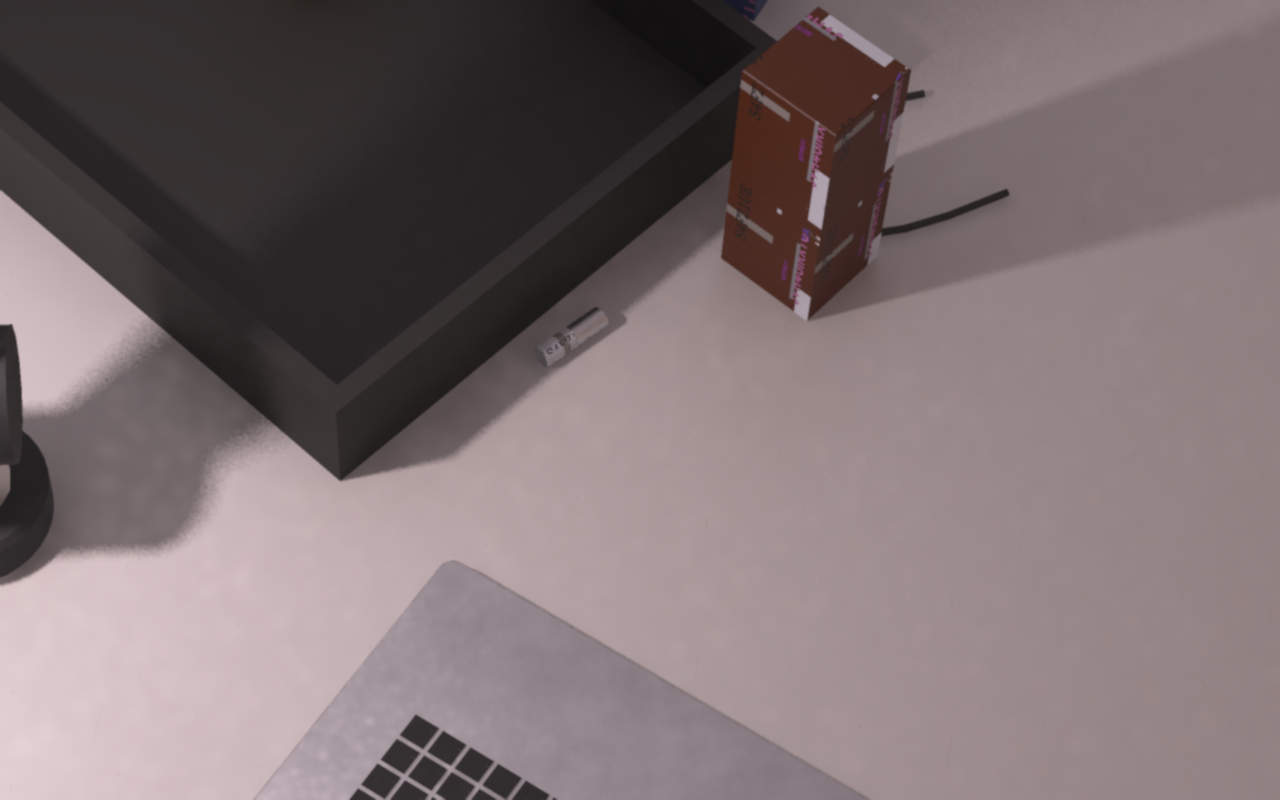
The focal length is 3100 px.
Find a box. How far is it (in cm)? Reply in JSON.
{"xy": [813, 161], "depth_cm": 184.4}
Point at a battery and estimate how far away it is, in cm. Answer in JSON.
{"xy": [571, 337], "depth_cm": 193.4}
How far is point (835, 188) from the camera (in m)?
1.862
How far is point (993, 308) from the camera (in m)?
1.978
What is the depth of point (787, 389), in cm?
193.5
